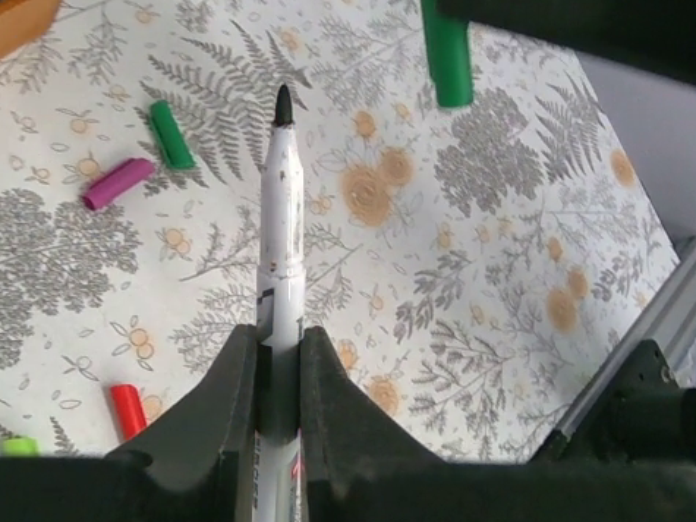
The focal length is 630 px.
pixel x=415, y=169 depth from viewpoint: 49 centimeters.
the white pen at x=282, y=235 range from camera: 12 centimeters.
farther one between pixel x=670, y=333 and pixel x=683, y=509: Pixel x=670, y=333.
